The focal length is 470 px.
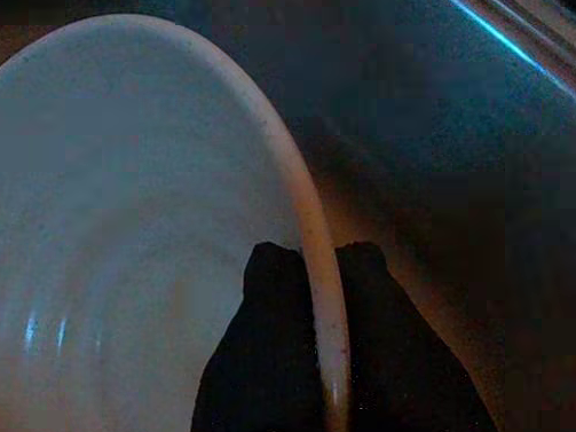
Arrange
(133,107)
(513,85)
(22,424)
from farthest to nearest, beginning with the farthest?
1. (513,85)
2. (22,424)
3. (133,107)

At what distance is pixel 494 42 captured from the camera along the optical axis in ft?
0.842

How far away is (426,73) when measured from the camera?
0.911 ft

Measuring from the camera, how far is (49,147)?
5.39 inches

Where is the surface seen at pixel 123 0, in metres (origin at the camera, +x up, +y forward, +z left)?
(0.159, 0.336, 0.122)

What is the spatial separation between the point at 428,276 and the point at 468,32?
0.527 ft

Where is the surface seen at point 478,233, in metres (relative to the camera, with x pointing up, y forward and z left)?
(-0.011, 0.290, -0.121)

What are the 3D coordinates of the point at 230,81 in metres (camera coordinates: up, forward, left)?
(0.024, 0.082, 0.010)

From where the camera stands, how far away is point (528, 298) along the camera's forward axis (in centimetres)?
27.5

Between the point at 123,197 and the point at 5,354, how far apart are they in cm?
6.7

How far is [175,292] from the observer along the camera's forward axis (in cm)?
13.4

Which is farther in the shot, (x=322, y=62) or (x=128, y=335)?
(x=322, y=62)

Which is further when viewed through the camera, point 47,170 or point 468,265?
point 468,265

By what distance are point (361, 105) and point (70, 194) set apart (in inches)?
8.45

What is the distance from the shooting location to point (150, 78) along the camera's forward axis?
0.109 metres

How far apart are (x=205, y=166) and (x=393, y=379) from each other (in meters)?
0.075

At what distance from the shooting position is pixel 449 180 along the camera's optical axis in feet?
0.961

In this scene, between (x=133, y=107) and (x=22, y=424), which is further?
(x=22, y=424)

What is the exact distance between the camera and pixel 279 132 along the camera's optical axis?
0.075 m

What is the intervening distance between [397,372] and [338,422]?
1.1 cm

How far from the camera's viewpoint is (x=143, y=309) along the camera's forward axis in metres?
0.140

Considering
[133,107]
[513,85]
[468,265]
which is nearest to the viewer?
[133,107]

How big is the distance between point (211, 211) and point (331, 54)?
21.7 centimetres
